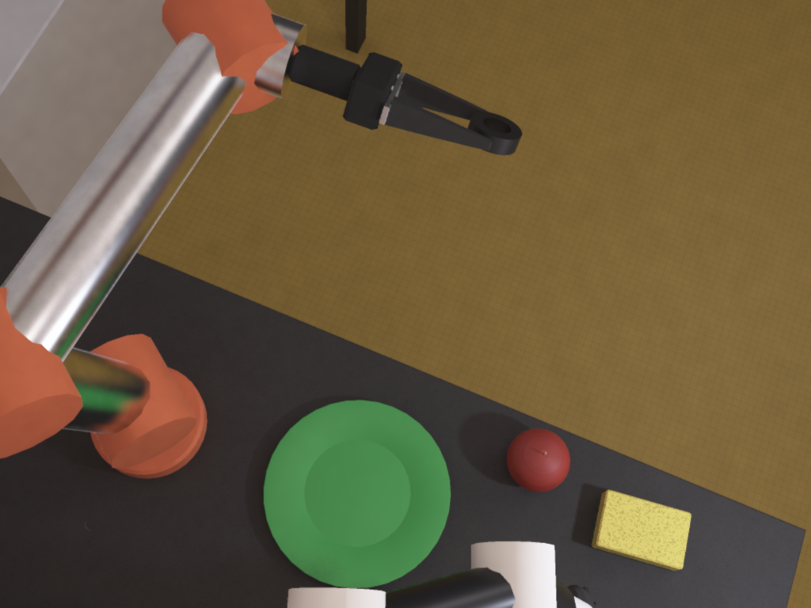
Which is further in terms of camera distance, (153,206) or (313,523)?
(313,523)

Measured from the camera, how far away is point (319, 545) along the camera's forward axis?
1.13 meters

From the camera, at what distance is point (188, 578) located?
1116mm

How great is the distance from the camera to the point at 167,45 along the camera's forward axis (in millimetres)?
2150

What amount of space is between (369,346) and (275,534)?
0.96m

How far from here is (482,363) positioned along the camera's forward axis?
81.15 inches

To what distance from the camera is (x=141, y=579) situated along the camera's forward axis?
3.649ft

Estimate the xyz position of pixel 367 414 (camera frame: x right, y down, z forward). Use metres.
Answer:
(-0.049, 0.140, 1.185)

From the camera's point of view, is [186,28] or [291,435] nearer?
[186,28]

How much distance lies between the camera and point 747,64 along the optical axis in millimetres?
2377

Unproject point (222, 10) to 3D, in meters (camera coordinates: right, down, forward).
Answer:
(-0.184, -0.295, 0.941)

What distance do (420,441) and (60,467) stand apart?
445 millimetres

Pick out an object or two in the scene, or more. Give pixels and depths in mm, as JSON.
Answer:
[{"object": "sponge", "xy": [641, 530], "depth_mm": 1135}]

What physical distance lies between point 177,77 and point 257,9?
0.11m

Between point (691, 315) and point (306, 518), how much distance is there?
1275 millimetres

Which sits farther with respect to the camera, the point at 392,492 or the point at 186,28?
the point at 392,492

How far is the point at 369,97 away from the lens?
3.122ft

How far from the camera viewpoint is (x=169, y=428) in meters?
1.04
